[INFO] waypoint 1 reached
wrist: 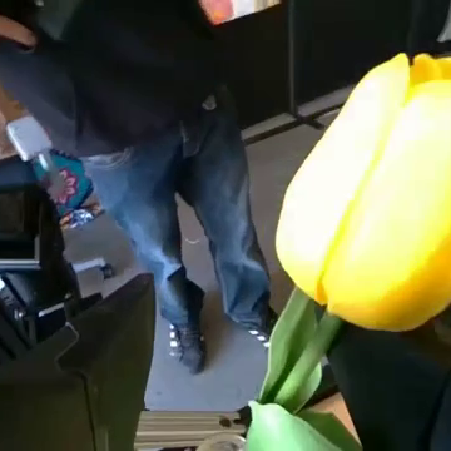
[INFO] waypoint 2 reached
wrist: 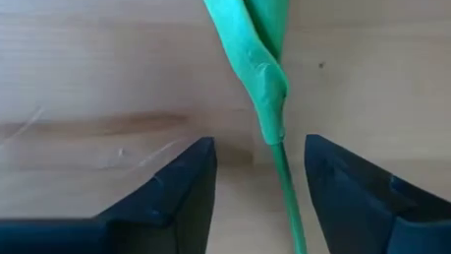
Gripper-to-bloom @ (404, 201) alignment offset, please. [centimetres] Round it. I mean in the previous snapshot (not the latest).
right 2 centimeters, up 4 centimeters

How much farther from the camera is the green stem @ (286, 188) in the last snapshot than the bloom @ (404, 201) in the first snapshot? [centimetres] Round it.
5 centimeters

